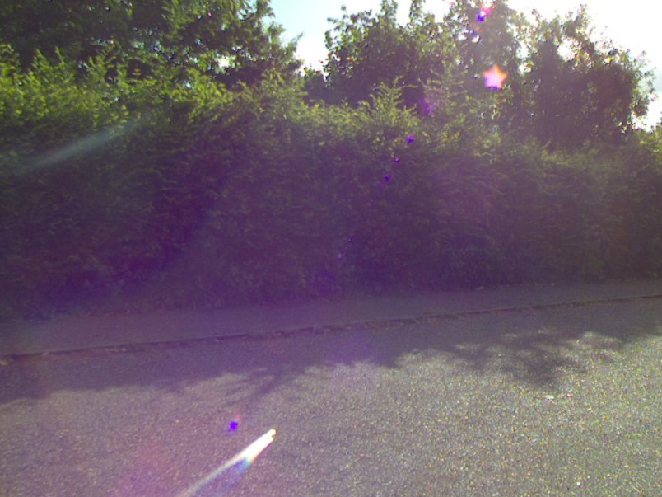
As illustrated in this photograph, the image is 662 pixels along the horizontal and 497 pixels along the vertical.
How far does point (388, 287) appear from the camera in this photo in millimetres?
11281

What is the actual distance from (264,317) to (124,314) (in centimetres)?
145

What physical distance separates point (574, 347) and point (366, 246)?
3.44 meters

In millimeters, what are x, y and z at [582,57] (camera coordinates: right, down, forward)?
(6454, -4708, 20566)

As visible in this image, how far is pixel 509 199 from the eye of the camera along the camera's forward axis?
12852 mm

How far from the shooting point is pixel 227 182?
9.70 m

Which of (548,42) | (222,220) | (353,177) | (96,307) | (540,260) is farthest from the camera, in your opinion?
(548,42)

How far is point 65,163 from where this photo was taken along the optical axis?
8538mm

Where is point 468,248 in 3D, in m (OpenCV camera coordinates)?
(2.06, 0.00, 12.20)

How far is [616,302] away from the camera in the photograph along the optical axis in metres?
11.8

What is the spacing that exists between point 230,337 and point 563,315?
15.4 feet

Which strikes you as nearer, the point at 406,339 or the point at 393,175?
the point at 406,339

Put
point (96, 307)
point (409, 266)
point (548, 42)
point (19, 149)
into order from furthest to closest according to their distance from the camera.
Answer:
point (548, 42) → point (409, 266) → point (96, 307) → point (19, 149)

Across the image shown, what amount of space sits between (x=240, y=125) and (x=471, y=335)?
3750mm

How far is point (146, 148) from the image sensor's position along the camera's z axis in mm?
9110

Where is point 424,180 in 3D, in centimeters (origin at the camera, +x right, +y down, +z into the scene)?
(134, -94, 1157)

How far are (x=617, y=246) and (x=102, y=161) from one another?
9.92 meters

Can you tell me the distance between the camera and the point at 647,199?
1545 cm

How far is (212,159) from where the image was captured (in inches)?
377

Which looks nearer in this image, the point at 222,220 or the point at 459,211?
the point at 222,220

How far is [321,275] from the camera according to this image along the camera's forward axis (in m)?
10.6

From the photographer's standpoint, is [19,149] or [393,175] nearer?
[19,149]

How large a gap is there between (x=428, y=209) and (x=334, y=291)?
6.39 ft
